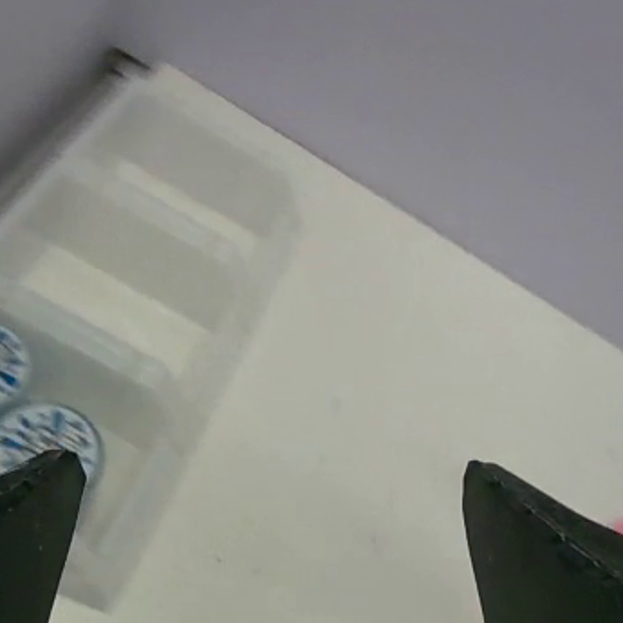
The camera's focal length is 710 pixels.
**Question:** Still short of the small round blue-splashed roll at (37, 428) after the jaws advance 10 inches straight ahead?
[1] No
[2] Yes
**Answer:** 1

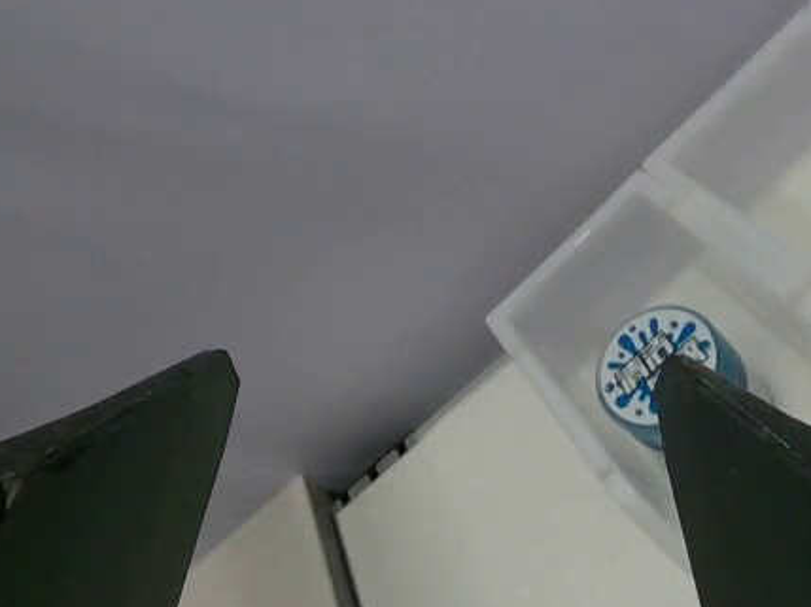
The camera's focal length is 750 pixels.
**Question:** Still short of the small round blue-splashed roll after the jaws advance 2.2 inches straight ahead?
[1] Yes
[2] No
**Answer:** 1

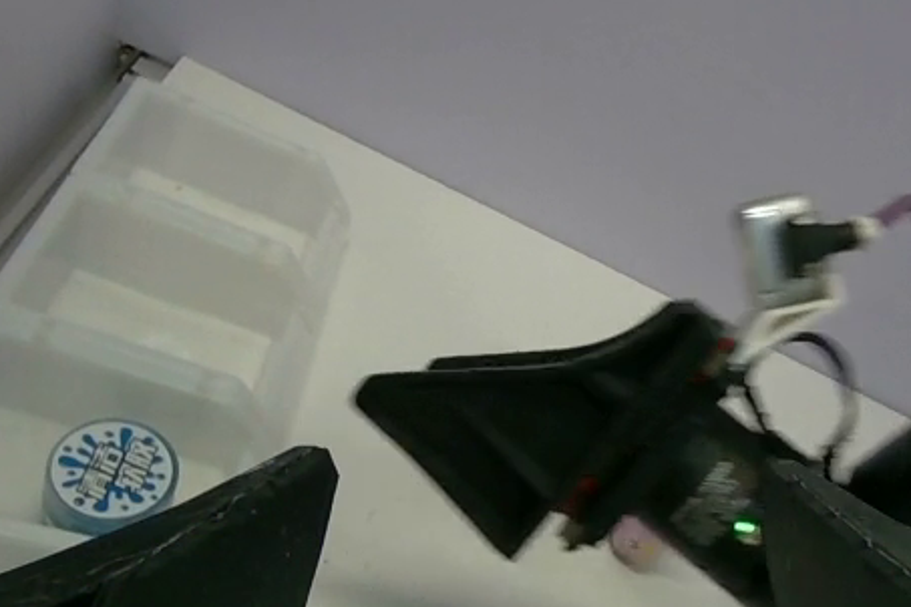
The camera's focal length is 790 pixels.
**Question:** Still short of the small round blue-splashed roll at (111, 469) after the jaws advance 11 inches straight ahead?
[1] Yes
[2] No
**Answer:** 2

